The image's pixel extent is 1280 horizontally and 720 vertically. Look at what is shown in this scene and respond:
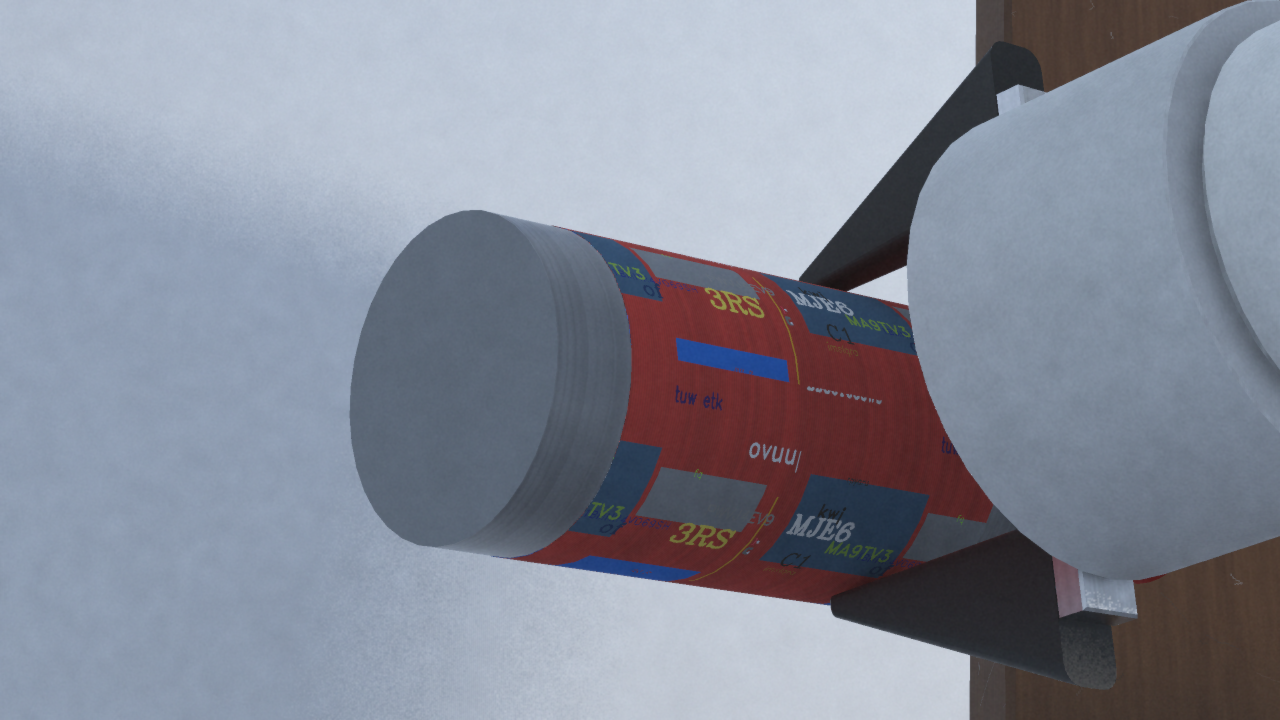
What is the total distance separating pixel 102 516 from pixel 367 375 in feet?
3.867

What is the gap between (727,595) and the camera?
1.826 meters

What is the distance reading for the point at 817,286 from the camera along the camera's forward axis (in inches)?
23.48

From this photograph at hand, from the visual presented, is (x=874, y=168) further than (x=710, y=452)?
Yes

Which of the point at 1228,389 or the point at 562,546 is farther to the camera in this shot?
the point at 562,546

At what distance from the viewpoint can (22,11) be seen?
200.2 centimetres

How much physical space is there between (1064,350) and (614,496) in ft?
0.255

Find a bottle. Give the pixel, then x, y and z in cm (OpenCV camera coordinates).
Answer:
(651, 416), at (0.2, 0.9, 54.8)

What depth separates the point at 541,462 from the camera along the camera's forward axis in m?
0.538

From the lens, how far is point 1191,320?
0.502 meters

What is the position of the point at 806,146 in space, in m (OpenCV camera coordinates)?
(0.103, -0.132, 2.142)

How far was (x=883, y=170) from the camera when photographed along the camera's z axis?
214.8 cm

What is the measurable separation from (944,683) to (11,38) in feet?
2.119

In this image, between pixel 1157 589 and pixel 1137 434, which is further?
pixel 1157 589

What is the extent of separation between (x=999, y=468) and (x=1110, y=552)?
0.077 feet

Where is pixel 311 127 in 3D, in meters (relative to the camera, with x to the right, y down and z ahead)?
(-0.190, -0.134, 2.006)

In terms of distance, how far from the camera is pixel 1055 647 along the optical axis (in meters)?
0.552

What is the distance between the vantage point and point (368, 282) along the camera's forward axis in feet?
6.303
